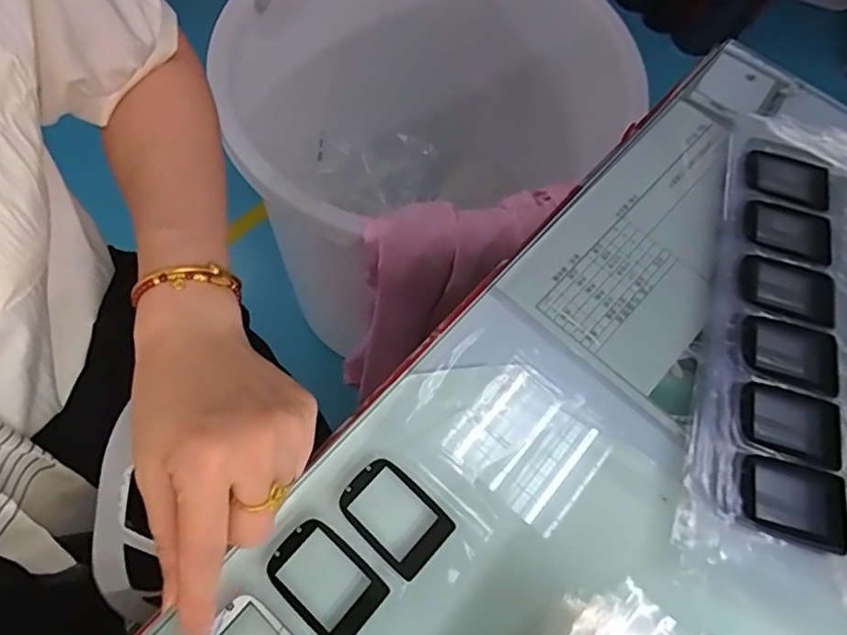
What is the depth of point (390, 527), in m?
0.280
